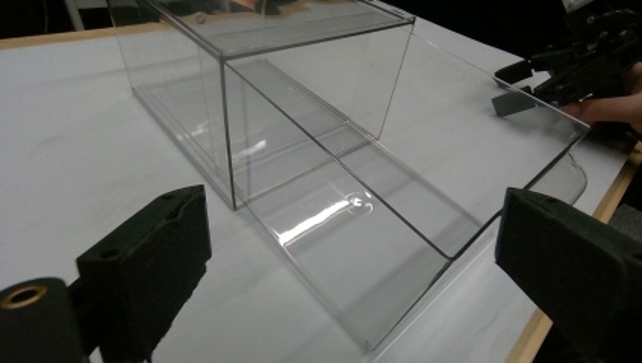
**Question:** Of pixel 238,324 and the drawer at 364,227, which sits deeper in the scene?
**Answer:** the drawer at 364,227

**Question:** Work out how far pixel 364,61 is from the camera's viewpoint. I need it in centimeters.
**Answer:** about 25.6 centimeters

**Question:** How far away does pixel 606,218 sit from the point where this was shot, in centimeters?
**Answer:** about 28.5 centimeters

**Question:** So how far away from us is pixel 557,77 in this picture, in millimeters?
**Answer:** about 332 millimeters

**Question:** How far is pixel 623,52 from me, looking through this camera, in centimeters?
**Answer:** about 31.4 centimeters

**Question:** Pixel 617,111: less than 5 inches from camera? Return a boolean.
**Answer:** false

